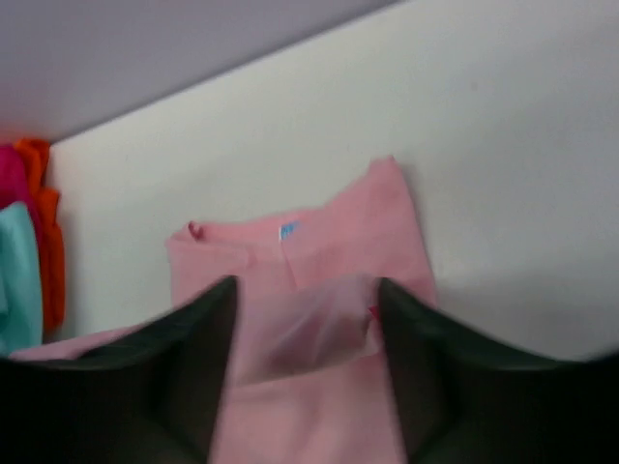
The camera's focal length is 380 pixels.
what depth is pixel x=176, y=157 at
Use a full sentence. From the lens, pixel x=176, y=157 is about 37.3 centimetres away.
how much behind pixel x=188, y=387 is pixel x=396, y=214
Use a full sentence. Behind pixel x=188, y=387, at a greater camera distance, sits pixel x=396, y=214, by 18.1 centimetres.
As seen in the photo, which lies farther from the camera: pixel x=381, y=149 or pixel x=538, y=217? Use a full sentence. Between pixel x=381, y=149 and pixel x=538, y=217, the object deeper in the scene is pixel x=381, y=149.
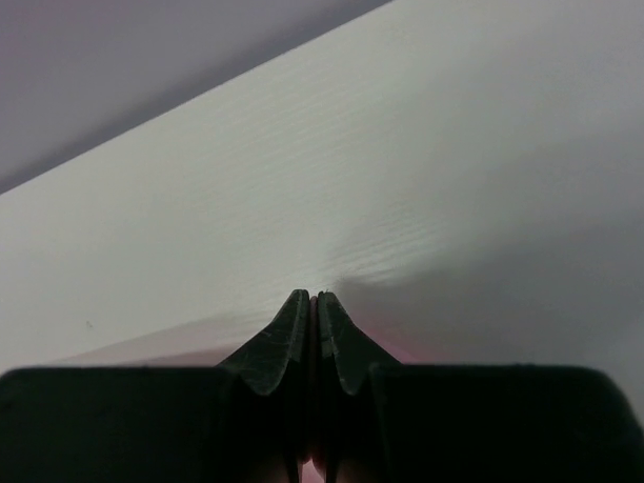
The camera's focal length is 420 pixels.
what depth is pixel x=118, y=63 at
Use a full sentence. From the lens, pixel x=118, y=63 is about 17.1 centimetres away.
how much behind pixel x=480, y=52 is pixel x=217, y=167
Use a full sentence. Behind pixel x=480, y=52, at a greater camera distance, sits pixel x=217, y=167, by 3.4 centimetres.
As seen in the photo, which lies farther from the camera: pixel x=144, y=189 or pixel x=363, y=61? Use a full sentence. Between pixel x=144, y=189 and pixel x=363, y=61, the object deeper in the scene is pixel x=144, y=189.
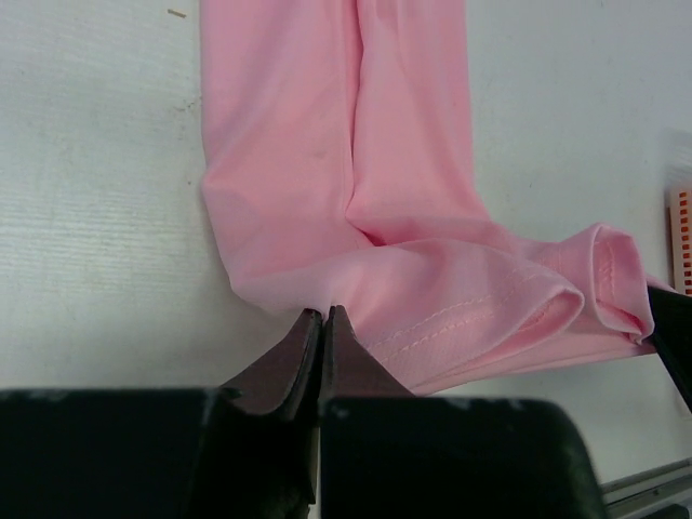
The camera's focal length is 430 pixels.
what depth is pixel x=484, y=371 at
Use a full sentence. From the lens, pixel x=484, y=371 is about 18.7 centimetres away.
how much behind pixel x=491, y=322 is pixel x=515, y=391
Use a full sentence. Behind pixel x=491, y=322, at a greater camera distance, sits pixel x=515, y=391, by 18.4 centimetres.
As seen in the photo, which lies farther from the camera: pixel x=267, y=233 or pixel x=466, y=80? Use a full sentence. Between pixel x=267, y=233 and pixel x=466, y=80, the object deeper in the scene is pixel x=466, y=80.
